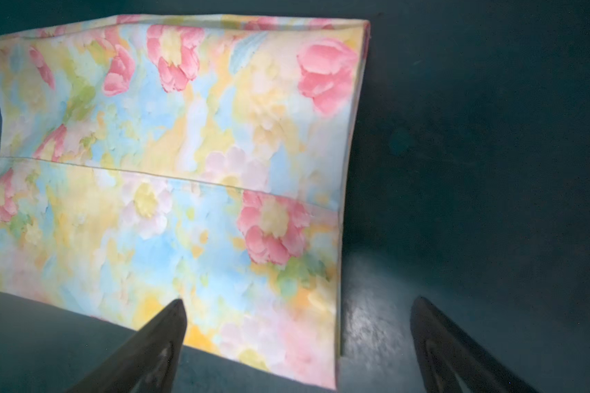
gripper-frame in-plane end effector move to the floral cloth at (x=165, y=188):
left: 3.4 inches, up: 0.5 inches
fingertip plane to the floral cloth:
3.0 inches
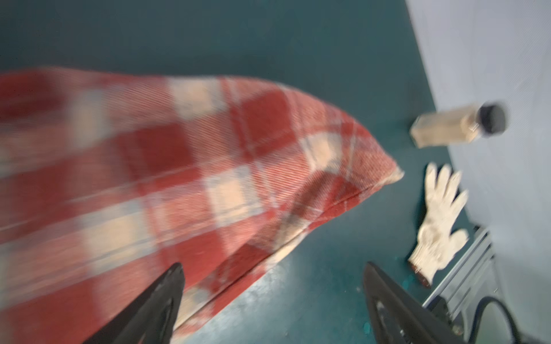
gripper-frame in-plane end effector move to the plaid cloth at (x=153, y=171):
left: 4.2 inches, up: 0.2 inches
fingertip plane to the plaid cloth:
3.8 inches
